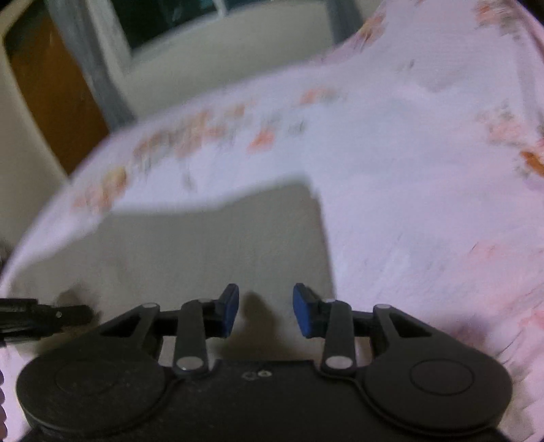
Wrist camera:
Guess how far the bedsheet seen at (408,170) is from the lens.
24.1 centimetres
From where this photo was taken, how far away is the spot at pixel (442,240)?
17.2 centimetres
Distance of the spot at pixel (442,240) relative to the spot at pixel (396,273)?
5.3 centimetres
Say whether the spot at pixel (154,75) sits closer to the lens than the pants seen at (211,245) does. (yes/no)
No
